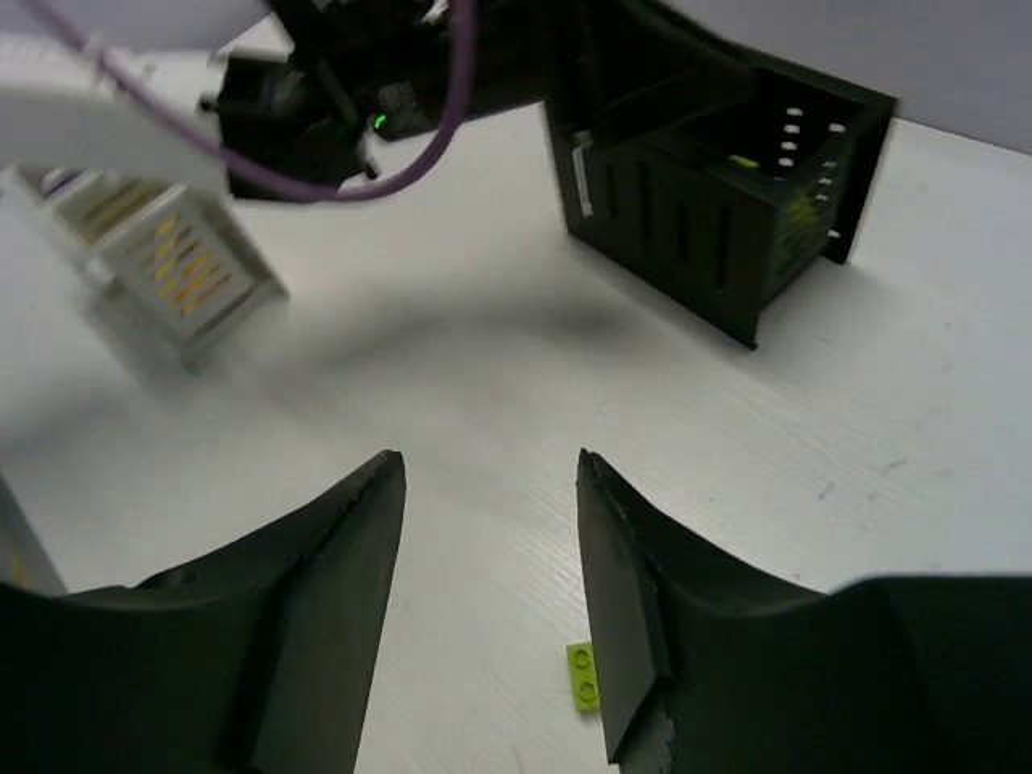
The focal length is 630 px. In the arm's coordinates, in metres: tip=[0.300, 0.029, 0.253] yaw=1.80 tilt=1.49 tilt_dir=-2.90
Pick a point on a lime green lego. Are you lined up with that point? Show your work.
Lime green lego: pixel (578, 653)
Spot straight below the gripper: (582, 674)
Gap right in the image ~ 0.000 m
Gap up in the image ~ 0.007 m
Image right, in the arm's axes = (cos(yaw), sin(yaw)) = (cos(1.80), sin(1.80)) = (-0.227, 0.974)
Image up, in the arm's axes = (-sin(yaw), cos(yaw)) = (-0.974, -0.227)
Move = gap right * image right + gap up * image up = 0.000 * (-0.227, 0.974) + 0.007 * (-0.974, -0.227) = (-0.007, -0.002) m
Target = tip + move = (0.300, 0.029) + (-0.007, -0.002) = (0.293, 0.027) m
Distance to move = sqrt((-0.007)**2 + (-0.002)**2) = 0.007 m
Lined up (within 0.02 m)? 0.007 < 0.02, so yes
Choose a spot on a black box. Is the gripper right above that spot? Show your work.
Black box: pixel (718, 205)
Spot straight below the gripper: (582, 674)
Gap right in the image ~ 0.100 m
Gap up in the image ~ 0.223 m
Image right, in the arm's axes = (cos(yaw), sin(yaw)) = (cos(1.80), sin(1.80)) = (-0.227, 0.974)
Image up, in the arm's axes = (-sin(yaw), cos(yaw)) = (-0.974, -0.227)
Move = gap right * image right + gap up * image up = 0.100 * (-0.227, 0.974) + 0.223 * (-0.974, -0.227) = (-0.240, 0.047) m
Target = tip + move = (0.300, 0.029) + (-0.240, 0.047) = (0.060, 0.076) m
Distance to move = sqrt((-0.240)**2 + 0.047**2) = 0.245 m
Lined up (within 0.02 m)? 0.245 >= 0.02, so no
